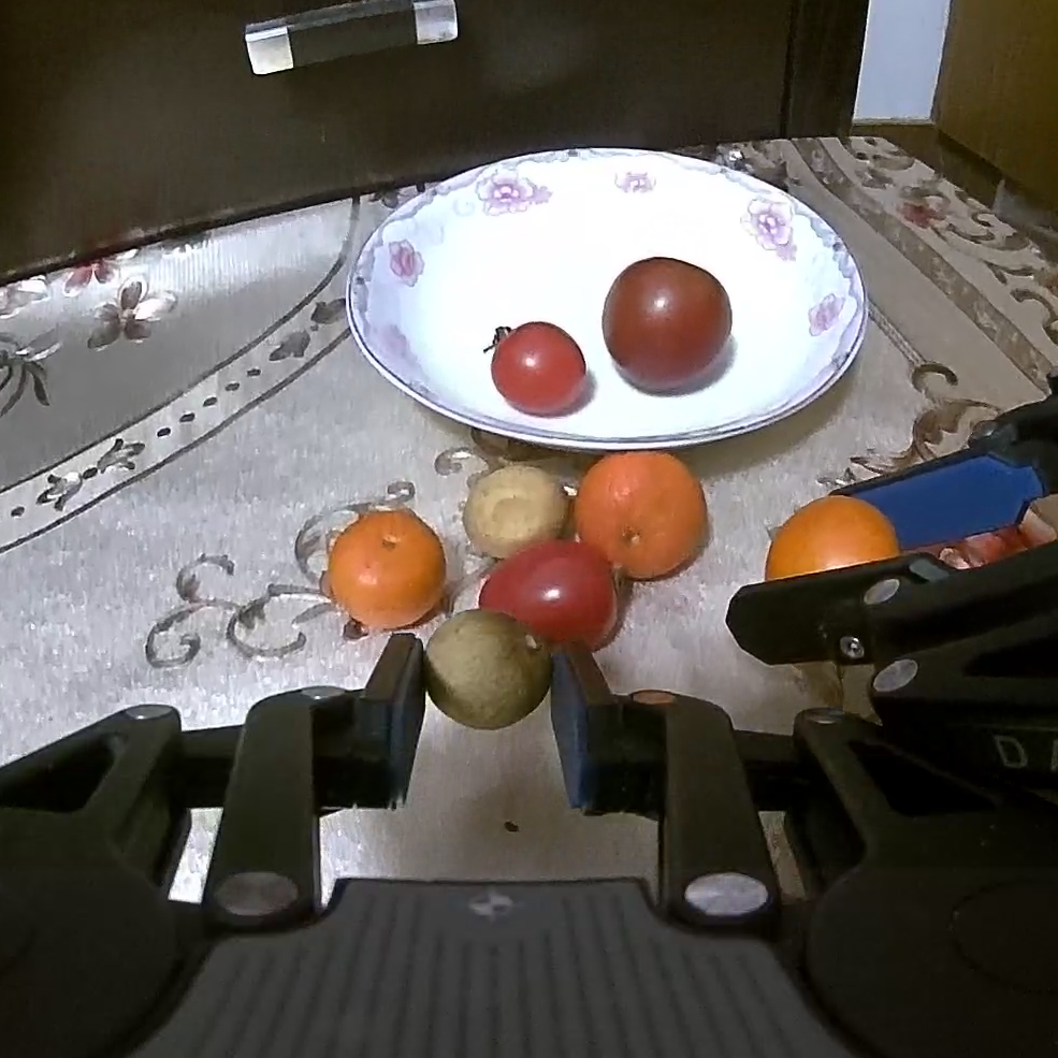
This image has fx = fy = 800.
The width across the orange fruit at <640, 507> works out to 3.6 cm.
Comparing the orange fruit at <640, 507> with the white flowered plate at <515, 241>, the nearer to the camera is the orange fruit.
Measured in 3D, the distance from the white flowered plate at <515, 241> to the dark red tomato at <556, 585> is 17.7 cm.
